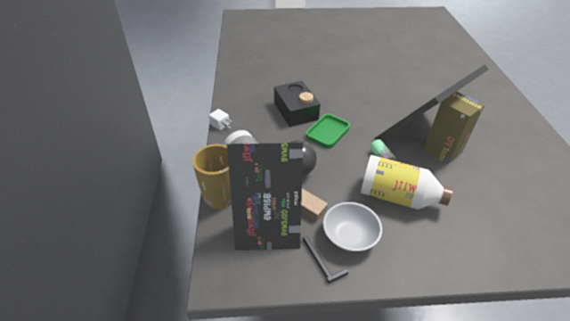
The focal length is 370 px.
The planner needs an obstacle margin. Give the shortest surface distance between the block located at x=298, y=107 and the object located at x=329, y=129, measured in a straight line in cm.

0.6 cm

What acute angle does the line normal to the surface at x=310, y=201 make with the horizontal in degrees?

90 deg

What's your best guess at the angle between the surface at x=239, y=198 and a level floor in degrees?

74 deg

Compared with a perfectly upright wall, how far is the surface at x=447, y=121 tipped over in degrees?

0 deg

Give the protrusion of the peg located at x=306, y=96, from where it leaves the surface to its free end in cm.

0.8 cm

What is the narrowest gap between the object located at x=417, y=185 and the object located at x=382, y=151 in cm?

2.9 cm

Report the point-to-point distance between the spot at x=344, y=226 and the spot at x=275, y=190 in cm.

14.9 cm

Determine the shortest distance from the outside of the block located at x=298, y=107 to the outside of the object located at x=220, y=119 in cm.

11.3 cm

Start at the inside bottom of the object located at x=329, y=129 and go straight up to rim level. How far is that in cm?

0.9 cm

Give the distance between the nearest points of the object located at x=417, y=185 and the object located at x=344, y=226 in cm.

3.0 cm

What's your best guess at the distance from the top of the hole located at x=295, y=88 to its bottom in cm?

0.5 cm

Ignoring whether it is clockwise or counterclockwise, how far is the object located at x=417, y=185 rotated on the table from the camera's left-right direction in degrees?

21 deg

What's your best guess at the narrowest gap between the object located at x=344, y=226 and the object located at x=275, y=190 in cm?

3.6 cm

